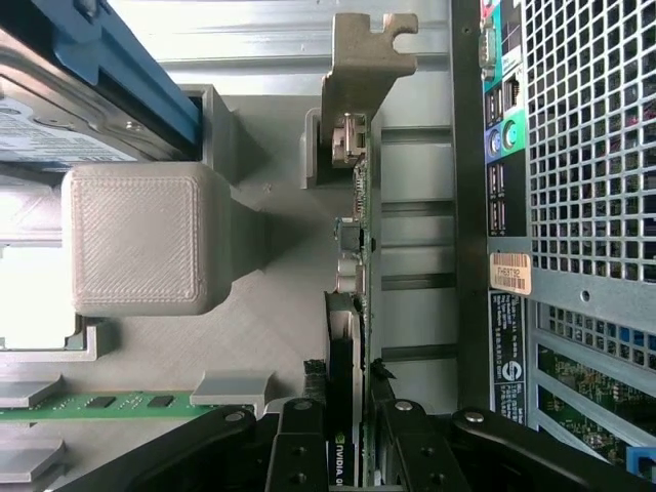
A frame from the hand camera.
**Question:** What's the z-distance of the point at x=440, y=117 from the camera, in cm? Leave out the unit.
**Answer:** 22.1

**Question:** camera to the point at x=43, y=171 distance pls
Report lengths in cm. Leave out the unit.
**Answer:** 19.6

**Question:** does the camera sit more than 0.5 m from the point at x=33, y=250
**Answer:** No

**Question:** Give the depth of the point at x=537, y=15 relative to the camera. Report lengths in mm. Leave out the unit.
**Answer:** 156

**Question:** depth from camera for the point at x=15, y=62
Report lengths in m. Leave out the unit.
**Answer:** 0.082

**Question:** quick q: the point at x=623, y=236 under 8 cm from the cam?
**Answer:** No

